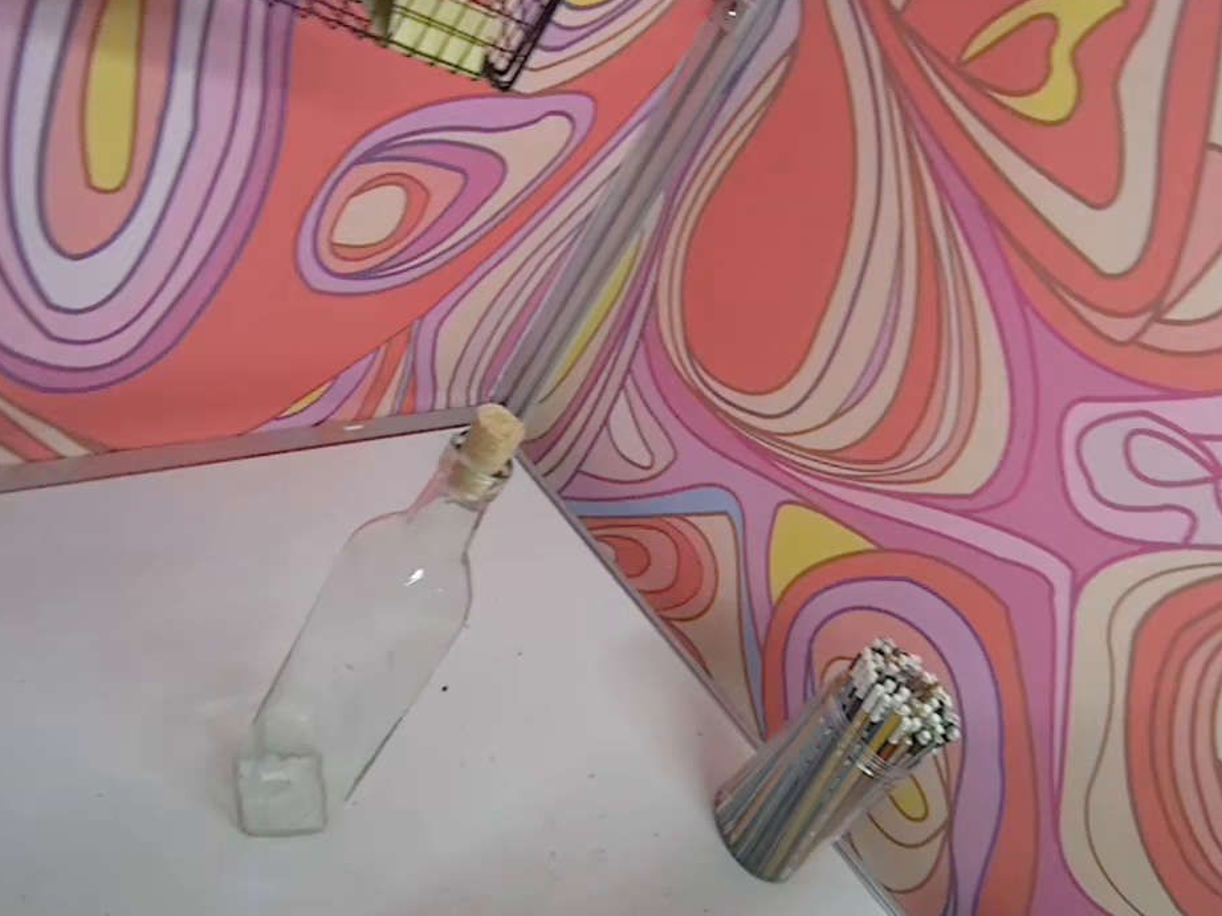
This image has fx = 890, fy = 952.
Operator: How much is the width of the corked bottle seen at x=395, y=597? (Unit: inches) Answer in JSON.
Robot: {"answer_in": 2.6}
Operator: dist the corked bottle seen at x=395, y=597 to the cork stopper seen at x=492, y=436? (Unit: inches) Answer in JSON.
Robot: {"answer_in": 3.5}
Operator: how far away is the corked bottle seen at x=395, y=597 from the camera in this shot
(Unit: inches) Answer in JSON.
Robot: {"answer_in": 15.9}
